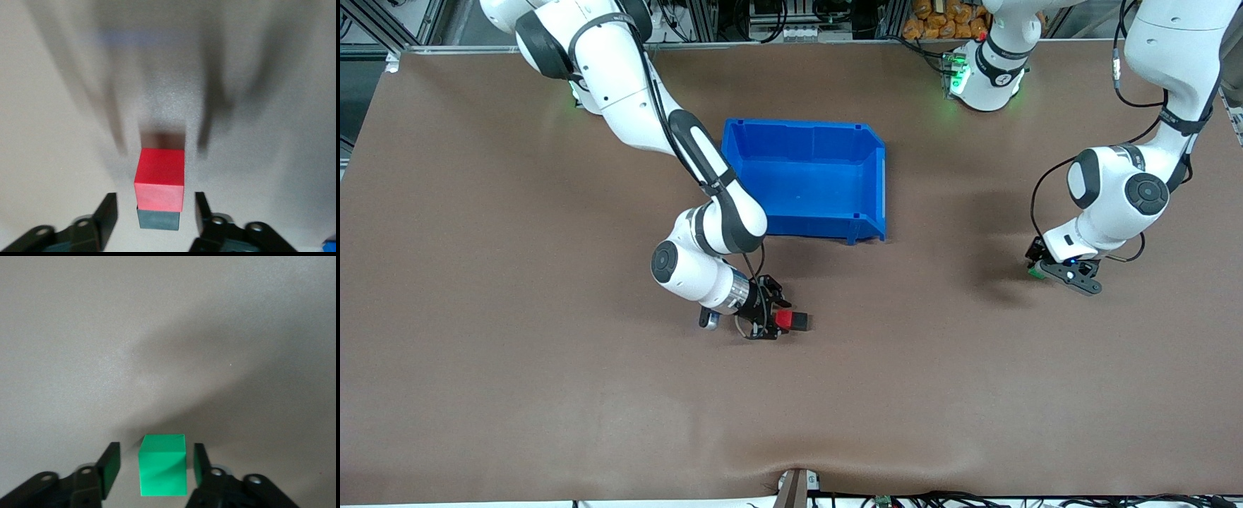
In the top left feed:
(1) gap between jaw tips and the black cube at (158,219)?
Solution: approx 0.019 m
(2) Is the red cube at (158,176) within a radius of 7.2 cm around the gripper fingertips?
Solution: Yes
